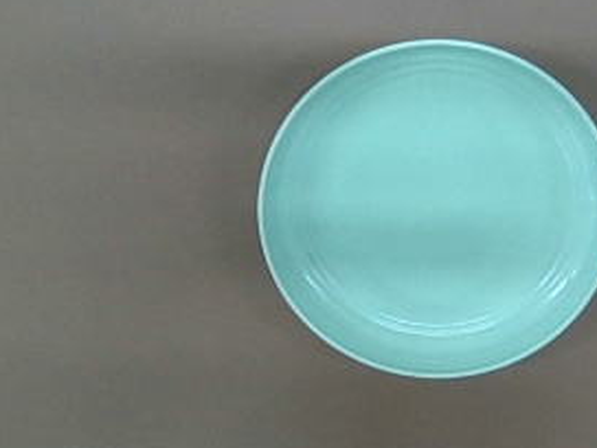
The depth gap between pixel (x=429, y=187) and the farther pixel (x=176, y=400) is 0.076 m.
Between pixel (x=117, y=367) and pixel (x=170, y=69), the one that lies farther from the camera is pixel (x=117, y=367).
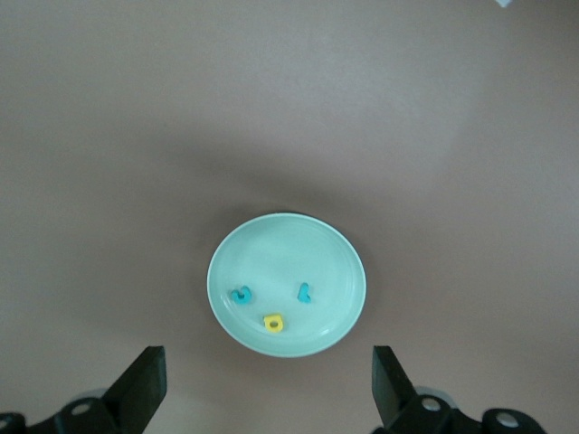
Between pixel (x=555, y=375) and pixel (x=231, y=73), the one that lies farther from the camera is pixel (x=555, y=375).
